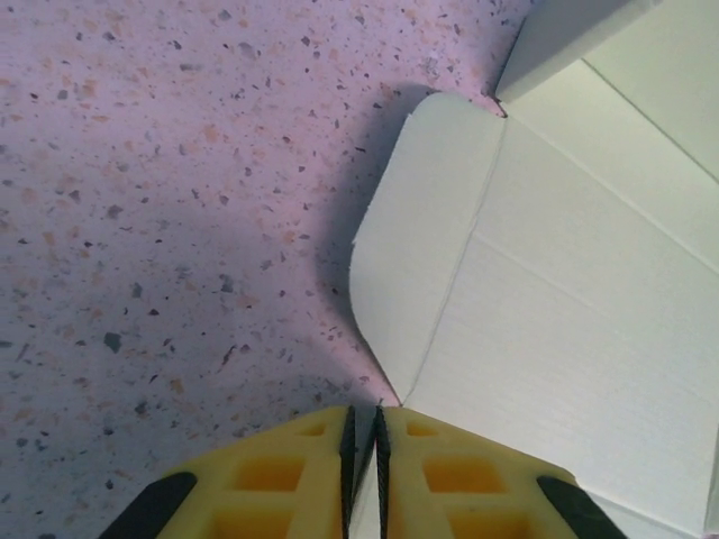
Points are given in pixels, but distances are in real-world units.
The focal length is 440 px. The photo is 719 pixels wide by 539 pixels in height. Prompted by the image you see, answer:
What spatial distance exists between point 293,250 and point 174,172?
3.4 cm

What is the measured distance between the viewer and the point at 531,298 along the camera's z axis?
5.60 inches

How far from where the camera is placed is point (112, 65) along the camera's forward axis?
3.96 inches

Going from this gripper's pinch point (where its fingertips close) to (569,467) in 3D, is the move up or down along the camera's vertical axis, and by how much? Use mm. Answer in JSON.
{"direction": "down", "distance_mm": 30}

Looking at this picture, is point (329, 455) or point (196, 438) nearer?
point (329, 455)

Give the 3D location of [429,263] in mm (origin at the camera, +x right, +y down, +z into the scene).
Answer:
(21, -2, 128)

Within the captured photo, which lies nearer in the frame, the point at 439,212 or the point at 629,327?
the point at 439,212

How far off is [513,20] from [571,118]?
0.040 meters

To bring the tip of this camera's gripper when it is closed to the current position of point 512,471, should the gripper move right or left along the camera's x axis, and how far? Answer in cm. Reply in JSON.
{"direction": "right", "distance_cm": 2.1}

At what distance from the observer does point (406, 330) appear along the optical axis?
0.403 feet

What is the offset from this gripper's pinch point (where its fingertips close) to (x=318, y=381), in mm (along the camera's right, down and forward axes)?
(-12, -6, 18)

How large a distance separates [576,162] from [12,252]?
169 millimetres

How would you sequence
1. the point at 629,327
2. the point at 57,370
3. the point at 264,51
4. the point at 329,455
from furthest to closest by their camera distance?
the point at 629,327
the point at 264,51
the point at 57,370
the point at 329,455

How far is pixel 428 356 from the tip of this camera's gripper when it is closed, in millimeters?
38

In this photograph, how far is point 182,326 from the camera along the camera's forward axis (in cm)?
10.0

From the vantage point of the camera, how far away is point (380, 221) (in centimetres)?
12.3

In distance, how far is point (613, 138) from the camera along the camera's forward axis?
0.165m

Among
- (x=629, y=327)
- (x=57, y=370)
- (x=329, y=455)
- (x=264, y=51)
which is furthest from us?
(x=629, y=327)

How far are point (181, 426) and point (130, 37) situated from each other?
0.092 metres

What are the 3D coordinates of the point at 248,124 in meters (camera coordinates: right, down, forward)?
(-0.028, -0.037, 0.112)

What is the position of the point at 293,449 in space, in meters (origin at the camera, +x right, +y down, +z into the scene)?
(-0.011, 0.029, 0.070)

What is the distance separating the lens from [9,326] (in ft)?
0.288

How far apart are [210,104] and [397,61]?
2.29 inches

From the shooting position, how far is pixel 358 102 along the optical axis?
0.125m

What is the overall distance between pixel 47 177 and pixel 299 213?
0.056 metres

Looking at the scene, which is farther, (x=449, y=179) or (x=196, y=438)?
(x=449, y=179)

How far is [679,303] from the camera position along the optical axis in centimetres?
17.2
